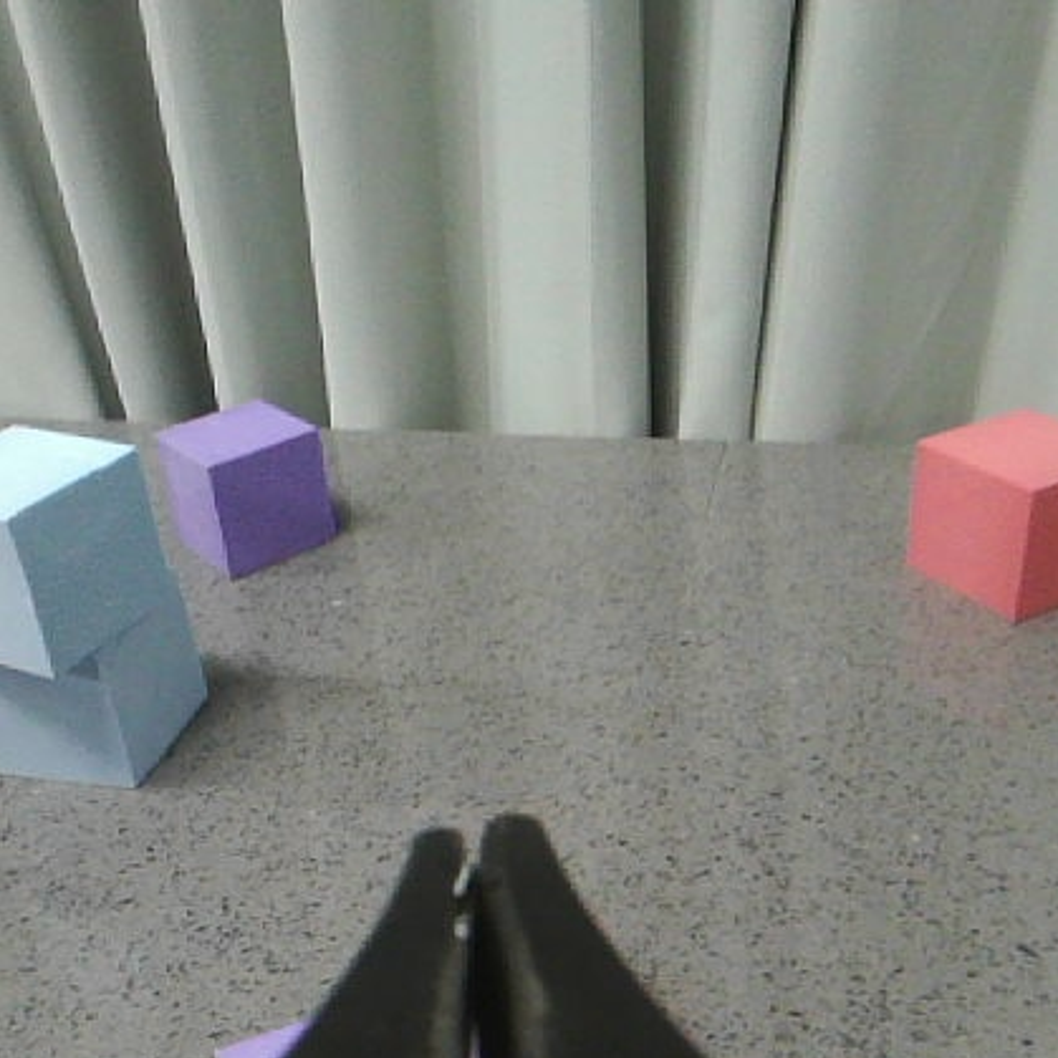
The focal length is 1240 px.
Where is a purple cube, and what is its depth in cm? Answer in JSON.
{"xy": [248, 493], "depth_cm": 58.6}
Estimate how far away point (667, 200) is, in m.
0.657
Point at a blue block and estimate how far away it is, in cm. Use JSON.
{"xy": [31, 549], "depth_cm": 40.1}
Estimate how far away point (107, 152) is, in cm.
73.1
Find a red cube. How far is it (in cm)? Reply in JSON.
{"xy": [1023, 493], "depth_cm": 48.2}
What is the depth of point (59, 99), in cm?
70.7
